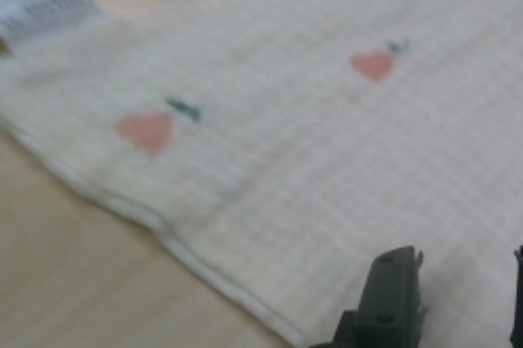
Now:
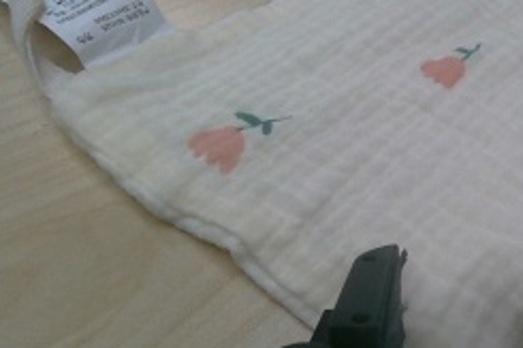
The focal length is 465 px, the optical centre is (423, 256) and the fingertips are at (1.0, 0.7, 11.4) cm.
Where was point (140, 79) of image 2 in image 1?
[70, 65]
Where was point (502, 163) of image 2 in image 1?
[422, 151]
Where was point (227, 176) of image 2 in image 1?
[153, 158]
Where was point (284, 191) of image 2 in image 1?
[209, 173]
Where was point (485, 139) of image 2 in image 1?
[408, 129]
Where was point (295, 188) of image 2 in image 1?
[220, 171]
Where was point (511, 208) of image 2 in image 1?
[425, 192]
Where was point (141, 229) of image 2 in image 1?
[65, 208]
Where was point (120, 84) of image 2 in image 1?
[49, 69]
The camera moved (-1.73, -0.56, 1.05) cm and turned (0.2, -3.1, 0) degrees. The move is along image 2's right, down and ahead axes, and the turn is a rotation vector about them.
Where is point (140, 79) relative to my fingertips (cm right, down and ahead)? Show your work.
In image 1: (70, 65)
Lens distortion: small
Without the rotation = (70, 65) rotated by (-0.2, 3.1, 0) degrees = (109, 74)
Disparity in x = 109 − 140 = -31 px
Pixels from centre = 109 − 423 = -314 px
Depth = (focal length × move right − pixels from centre × move ahead) / disparity = (465 × (-1.73) − (-314) × 1.05) / (-31) = (-804.45 − (-329.7)) / (-31) = -474.75 / (-31) = 15.3 cm
Right of the camera = (x − centre x) × depth / focal length = (140 − 423) × 15.3 / 465 = -9.3 cm
Down from the camera = (y − centre y) × depth / focal length = (79 − 256) × 15.3 / 465 = -5.8 cm
From the fingertips = (right, down, depth) − fingertips = (-9.3, -5.8, 15.3) − (1.0, 0.7, 11.4) = (-10.3, -6.5, 3.9) cm
Is that point where the fingertips would close? no
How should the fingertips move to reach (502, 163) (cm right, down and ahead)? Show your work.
In image 1: (422, 151)
Lens distortion: small
Without the rotation = (422, 151) rotated by (-0.2, 3.1, 0) degrees = (447, 153)
Disparity in x = 447 − 502 = -55 px
Pixels from centre = 447 − 423 = 24 px
Depth = (focal length × move right − pixels from centre × move ahead) / disparity = (465 × (-1.73) − 24 × 1.05) / (-55) = (-804.45 − 25.2) / (-55) = -829.65 / (-55) = 15.1 cm
Right of the camera = (x − centre x) × depth / focal length = (502 − 423) × 15.1 / 465 = 2.6 cm
Down from the camera = (y − centre y) × depth / focal length = (163 − 256) × 15.1 / 465 = -3.0 cm
From the fingertips = (right, down, depth) − fingertips = (2.6, -3.0, 15.1) − (1.0, 0.7, 11.4) = (1.6, -3.7, 3.7) cm
Is that point where the fingertips would close? no
